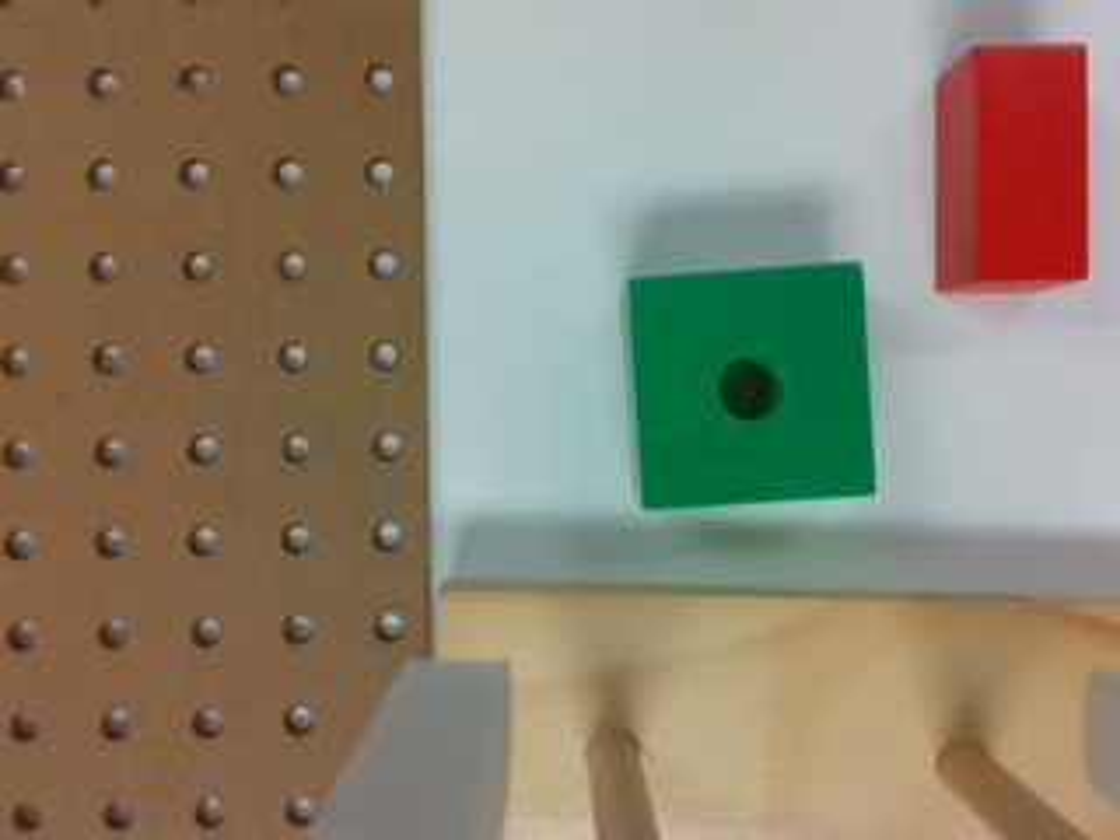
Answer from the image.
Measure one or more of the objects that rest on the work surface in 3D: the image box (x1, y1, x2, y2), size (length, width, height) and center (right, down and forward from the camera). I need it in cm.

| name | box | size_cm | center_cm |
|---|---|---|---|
| red rectangular block | [938, 46, 1088, 294] | [6.1, 3.2, 2.7] | [11.9, -6.5, 28.8] |
| green block with hole | [630, 262, 875, 508] | [6.0, 5.9, 2.9] | [4.9, -0.9, 28.9] |

